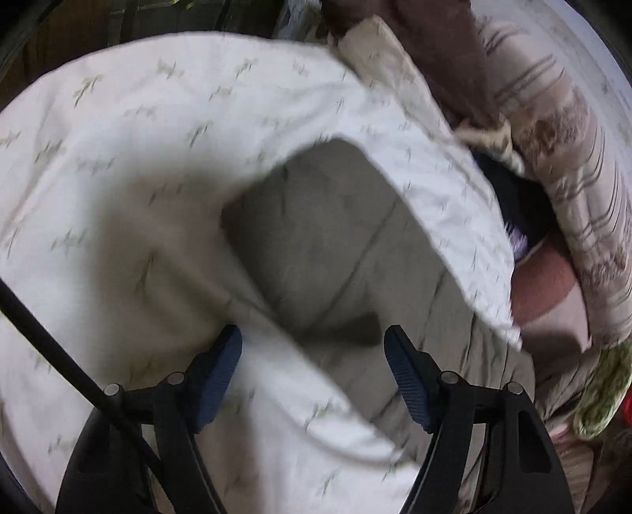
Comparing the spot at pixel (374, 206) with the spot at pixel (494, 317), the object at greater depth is the spot at pixel (494, 317).
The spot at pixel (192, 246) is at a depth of 10.4 cm.
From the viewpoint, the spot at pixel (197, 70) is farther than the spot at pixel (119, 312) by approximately 4.9 cm.
